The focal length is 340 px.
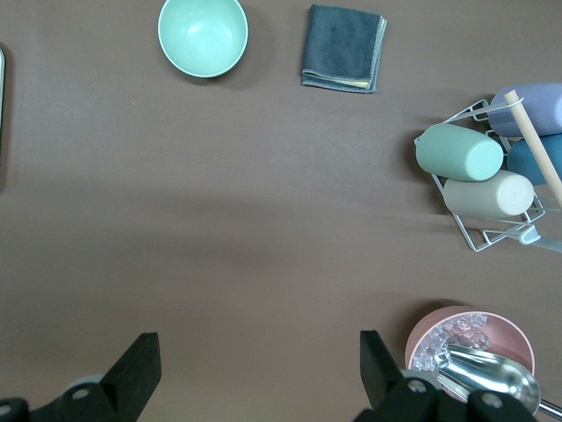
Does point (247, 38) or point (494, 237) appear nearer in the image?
point (247, 38)

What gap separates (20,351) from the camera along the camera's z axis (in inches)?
25.09

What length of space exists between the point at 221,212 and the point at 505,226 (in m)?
0.497

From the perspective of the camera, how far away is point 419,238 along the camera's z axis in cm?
59.9

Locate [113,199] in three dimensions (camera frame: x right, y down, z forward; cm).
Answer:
(-29.9, -2.4, 59.7)

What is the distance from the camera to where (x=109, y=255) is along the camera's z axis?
2.004 ft

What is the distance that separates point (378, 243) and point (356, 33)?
0.351m

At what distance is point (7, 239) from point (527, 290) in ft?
3.099

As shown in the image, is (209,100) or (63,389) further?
(63,389)

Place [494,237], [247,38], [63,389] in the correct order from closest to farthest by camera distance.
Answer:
[247,38] → [494,237] → [63,389]

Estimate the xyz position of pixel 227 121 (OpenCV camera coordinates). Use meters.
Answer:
(-0.094, -0.154, 0.577)

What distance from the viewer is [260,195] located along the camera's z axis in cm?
59.3

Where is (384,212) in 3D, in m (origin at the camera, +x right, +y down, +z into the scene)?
(0.177, 0.000, 0.594)

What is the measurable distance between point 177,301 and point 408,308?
0.421 m

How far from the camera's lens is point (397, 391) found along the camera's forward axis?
10.3 centimetres

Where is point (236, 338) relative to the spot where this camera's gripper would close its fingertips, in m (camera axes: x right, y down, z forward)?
(-0.075, 0.173, 0.464)

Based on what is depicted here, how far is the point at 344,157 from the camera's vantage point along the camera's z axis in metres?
0.583

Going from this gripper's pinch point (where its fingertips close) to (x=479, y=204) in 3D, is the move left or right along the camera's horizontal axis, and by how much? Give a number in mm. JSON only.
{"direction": "right", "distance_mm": 279}

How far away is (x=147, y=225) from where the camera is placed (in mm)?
603

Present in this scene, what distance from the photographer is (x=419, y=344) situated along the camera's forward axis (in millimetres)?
532

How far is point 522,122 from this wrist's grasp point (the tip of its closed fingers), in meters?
0.419

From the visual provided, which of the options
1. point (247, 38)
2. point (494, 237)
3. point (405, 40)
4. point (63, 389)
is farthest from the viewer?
point (63, 389)

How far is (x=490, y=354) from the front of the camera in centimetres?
58.0

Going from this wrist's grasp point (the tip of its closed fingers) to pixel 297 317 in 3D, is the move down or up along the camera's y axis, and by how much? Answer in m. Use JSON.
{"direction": "down", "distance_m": 0.133}

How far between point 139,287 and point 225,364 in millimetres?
215

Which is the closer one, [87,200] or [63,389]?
[87,200]

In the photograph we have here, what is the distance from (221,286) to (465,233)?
1.448 ft
